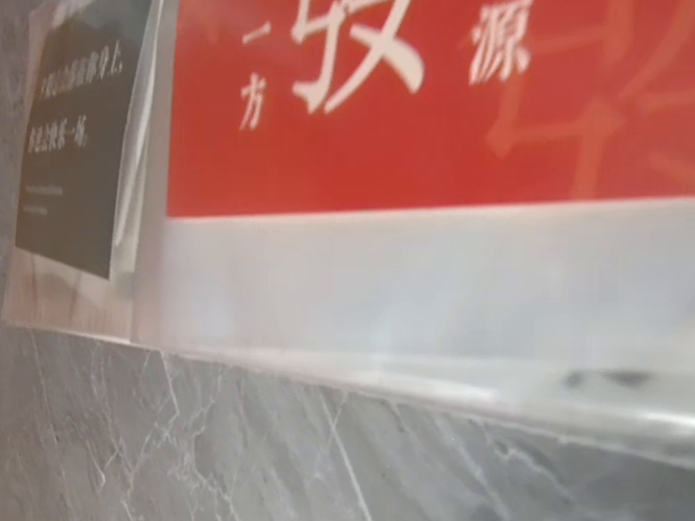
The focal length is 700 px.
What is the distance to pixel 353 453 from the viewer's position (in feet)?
0.50

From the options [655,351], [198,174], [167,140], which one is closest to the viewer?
[655,351]

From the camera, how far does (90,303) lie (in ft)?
0.82

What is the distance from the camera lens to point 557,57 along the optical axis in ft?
0.34

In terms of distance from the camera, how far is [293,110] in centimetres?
15.4

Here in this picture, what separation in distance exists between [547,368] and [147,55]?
0.17 metres

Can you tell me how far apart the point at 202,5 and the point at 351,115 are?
71mm

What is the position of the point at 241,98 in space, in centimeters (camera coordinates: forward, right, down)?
(17.0, -2.4, -3.3)

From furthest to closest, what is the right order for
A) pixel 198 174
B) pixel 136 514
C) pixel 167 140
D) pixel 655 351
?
pixel 136 514 > pixel 167 140 > pixel 198 174 > pixel 655 351

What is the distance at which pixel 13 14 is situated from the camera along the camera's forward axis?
0.49 m

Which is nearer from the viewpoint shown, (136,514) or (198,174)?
(198,174)

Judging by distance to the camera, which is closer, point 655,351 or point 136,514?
point 655,351

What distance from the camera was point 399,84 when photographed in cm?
13.0

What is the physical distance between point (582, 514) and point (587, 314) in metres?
0.03

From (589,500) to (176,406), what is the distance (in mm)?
157

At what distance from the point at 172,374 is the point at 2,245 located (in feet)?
0.91

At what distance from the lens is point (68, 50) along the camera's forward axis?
0.999ft

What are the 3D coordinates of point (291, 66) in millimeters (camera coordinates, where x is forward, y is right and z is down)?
(156, -11, -37)

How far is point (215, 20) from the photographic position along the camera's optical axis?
183 millimetres

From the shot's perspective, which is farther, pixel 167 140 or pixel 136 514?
pixel 136 514

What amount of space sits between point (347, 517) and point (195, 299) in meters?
0.06

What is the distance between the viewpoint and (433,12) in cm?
12.6

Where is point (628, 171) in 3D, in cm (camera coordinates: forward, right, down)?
(9.3, 3.7, -1.0)
